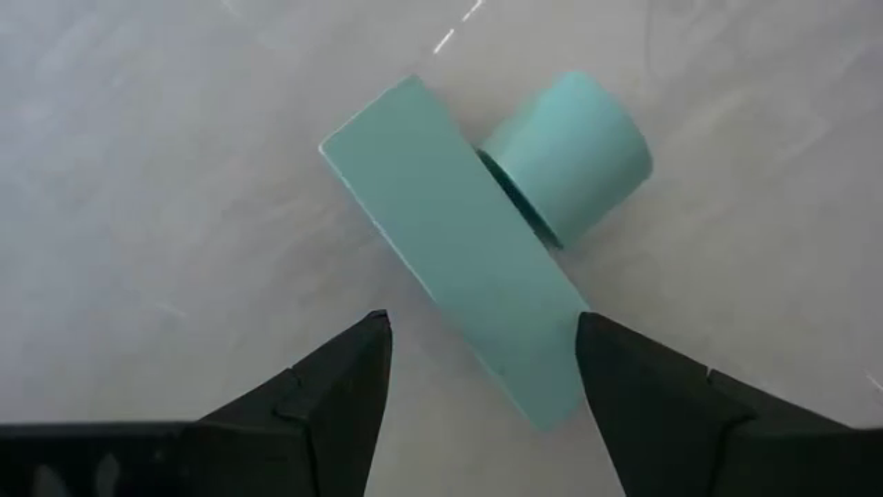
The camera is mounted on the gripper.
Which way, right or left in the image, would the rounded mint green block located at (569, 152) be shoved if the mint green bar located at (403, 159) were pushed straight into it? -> Right.
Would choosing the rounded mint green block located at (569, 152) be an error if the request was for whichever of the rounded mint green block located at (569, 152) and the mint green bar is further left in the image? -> Yes.
